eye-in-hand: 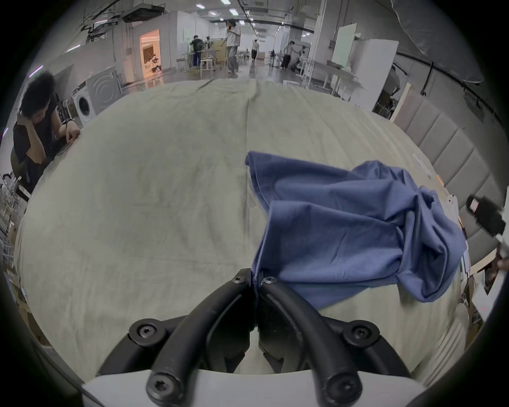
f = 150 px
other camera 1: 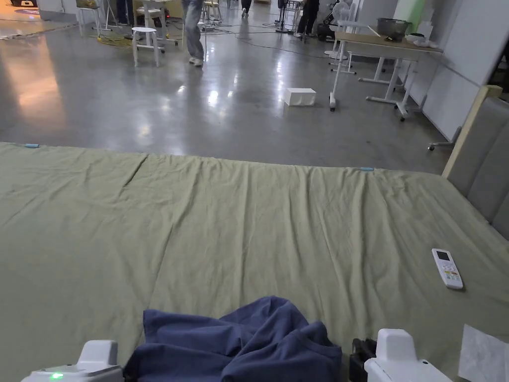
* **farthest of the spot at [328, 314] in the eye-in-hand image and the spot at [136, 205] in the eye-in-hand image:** spot at [136, 205] in the eye-in-hand image
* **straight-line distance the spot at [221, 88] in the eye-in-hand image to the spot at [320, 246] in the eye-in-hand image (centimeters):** 63
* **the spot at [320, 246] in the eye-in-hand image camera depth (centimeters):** 15
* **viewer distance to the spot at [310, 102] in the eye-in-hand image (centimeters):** 47
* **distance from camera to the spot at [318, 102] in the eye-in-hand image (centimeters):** 49
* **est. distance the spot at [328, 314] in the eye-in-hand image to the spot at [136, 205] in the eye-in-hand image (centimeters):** 26
